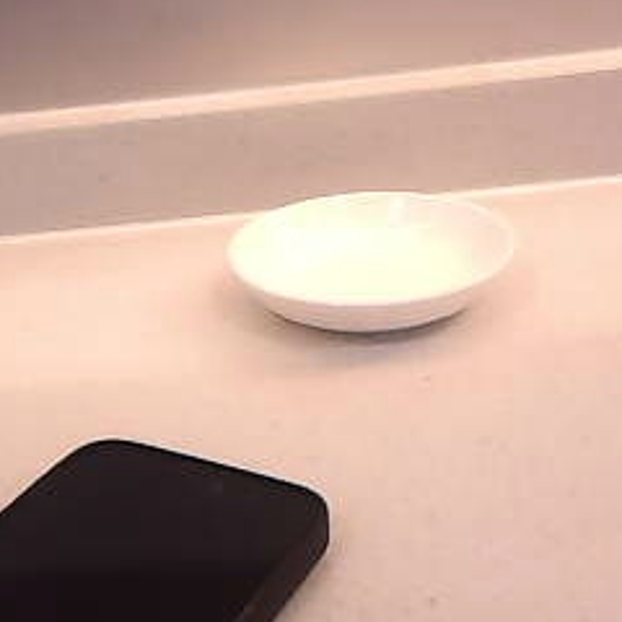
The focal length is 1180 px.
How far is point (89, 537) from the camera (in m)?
0.298
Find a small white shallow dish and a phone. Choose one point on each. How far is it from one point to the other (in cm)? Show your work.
Small white shallow dish: pixel (374, 260), depth ≈ 44.3 cm
Phone: pixel (120, 589), depth ≈ 27.8 cm
Difference across the image ≈ 12.4 cm
Depth difference = 44.3 - 27.8 = 16.5 cm
Total distance = √(difference across the image² + depth difference²) = √(12.4² + 16.5²) = 20.6 cm
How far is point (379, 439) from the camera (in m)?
0.344
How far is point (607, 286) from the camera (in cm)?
41.7
